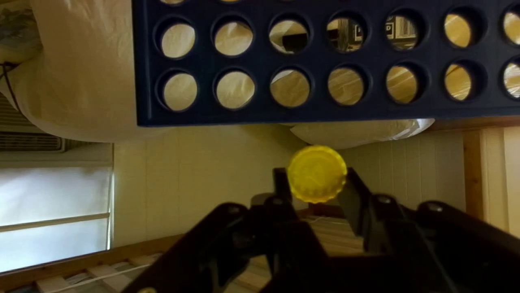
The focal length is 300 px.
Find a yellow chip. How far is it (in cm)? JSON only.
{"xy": [317, 170], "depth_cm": 15.8}
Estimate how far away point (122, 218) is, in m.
1.233
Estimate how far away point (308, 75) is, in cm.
18.0
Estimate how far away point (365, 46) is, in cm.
17.6
